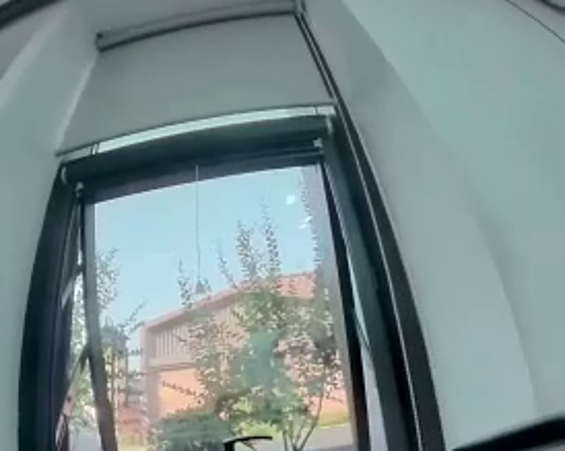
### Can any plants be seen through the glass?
Yes, there are leafy plants outside.

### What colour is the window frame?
Dark grey or black.

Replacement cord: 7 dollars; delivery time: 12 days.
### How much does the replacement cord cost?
The replacement cord costs 7 dollars.

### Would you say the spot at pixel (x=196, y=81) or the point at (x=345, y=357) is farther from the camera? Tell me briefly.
the spot at pixel (x=196, y=81)

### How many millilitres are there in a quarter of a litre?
250 millilitres.

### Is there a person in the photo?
No, nobody can be seen in the photo.

